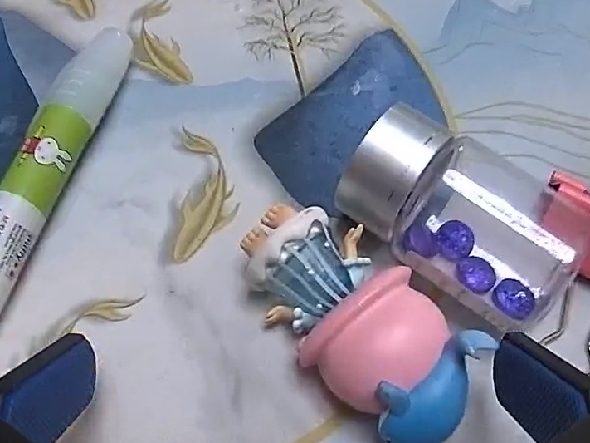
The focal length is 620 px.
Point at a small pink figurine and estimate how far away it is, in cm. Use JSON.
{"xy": [377, 340], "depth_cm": 14.7}
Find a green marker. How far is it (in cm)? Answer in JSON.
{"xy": [13, 219], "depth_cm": 17.1}
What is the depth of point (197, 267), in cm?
18.6
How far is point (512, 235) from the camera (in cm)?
17.0
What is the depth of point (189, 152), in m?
0.209
